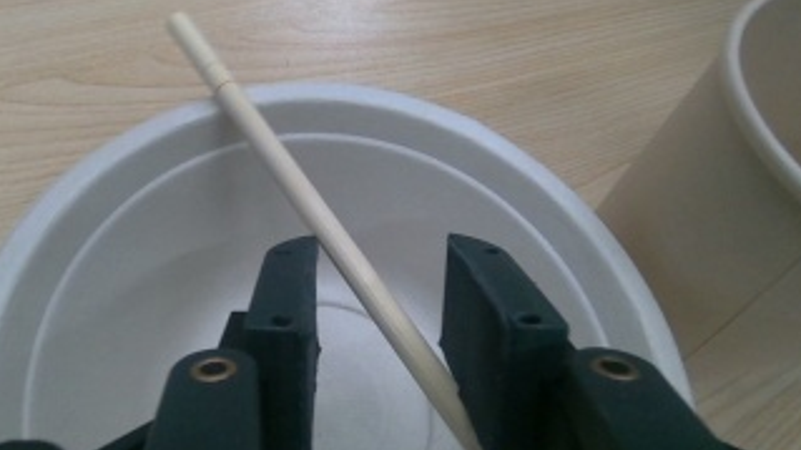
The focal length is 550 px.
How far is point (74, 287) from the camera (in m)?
0.107
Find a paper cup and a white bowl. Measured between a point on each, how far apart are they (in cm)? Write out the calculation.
Paper cup: pixel (726, 209), depth ≈ 10.0 cm
White bowl: pixel (124, 267), depth ≈ 11.9 cm
Difference across the image ≈ 11.9 cm
Depth difference = 11.9 - 10.0 = 1.9 cm
Total distance = sqrt(difference across the image^2 + depth difference^2) = sqrt(11.9^2 + 1.9^2) = 12.1 cm
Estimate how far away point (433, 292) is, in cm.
15.5
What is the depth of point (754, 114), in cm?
9.2
